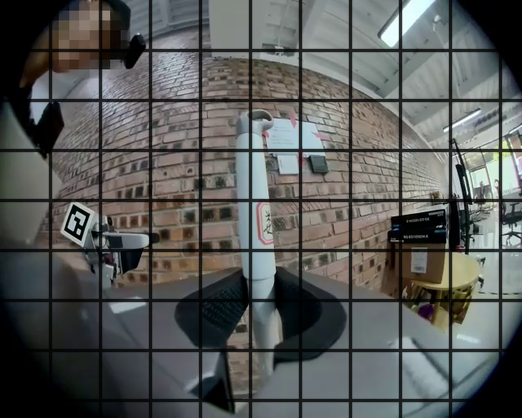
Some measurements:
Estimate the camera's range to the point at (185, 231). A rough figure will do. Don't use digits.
Forty centimetres.
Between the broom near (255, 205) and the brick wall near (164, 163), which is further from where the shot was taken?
The brick wall.
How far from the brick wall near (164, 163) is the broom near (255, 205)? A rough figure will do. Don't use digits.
Fifty-five centimetres.
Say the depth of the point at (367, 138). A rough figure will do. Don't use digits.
Sixty-six centimetres.
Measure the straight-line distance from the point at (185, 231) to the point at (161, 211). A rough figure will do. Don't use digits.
Thirteen centimetres.
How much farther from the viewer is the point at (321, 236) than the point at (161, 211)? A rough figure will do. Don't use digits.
Nine centimetres.
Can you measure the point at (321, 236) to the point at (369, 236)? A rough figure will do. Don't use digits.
Thirty-three centimetres.
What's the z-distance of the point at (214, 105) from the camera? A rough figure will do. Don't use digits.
Fifty centimetres.
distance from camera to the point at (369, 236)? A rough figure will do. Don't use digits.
Fifty-four centimetres.
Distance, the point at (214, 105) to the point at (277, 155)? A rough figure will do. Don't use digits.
Forty-two centimetres.
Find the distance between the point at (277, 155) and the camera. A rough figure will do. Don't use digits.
Fifty centimetres.
